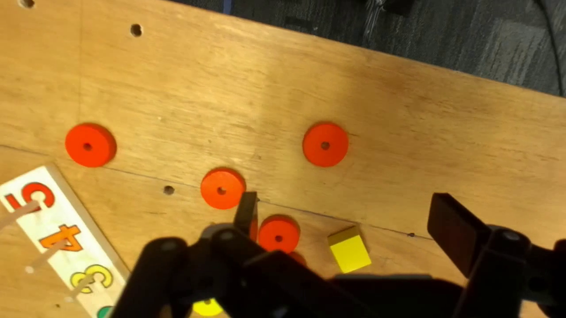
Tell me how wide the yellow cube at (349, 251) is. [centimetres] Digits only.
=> 3
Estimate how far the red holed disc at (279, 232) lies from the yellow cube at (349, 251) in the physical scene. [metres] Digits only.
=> 0.06
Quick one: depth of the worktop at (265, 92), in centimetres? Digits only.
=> 25
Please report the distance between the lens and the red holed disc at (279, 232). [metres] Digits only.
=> 0.28
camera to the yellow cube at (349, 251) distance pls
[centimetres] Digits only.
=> 28
